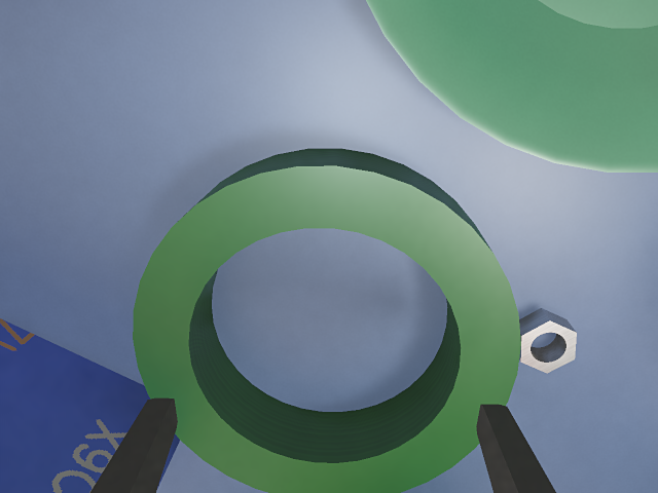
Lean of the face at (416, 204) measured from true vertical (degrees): 90
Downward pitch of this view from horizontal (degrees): 69
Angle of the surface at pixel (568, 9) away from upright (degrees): 90
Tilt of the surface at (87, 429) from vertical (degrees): 0
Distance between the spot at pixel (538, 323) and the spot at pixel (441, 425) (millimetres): 42
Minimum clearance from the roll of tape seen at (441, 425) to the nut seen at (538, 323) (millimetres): 5
